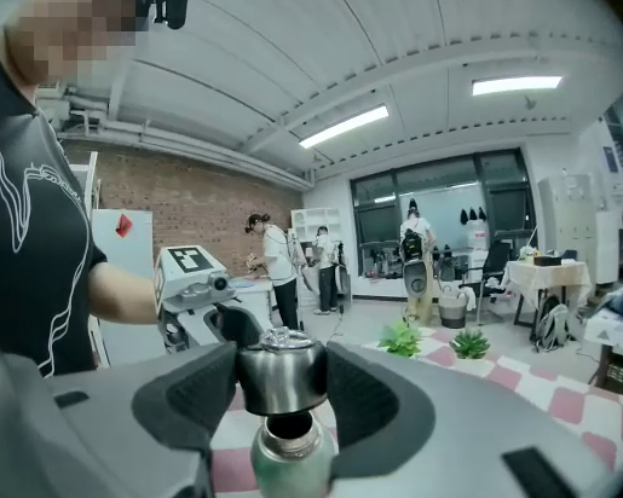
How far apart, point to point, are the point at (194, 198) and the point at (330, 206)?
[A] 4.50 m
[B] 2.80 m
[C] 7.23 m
[B] 2.80 m
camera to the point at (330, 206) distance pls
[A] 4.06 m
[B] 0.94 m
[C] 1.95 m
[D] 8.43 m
[A] 4.06 m
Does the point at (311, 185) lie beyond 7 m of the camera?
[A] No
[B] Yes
[A] No
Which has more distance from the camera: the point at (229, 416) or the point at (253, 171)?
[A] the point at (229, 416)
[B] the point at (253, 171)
[B] the point at (253, 171)
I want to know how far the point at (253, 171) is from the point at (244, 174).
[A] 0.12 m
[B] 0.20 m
[B] 0.20 m
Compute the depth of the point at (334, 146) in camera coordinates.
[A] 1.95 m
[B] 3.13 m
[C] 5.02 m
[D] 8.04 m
[B] 3.13 m
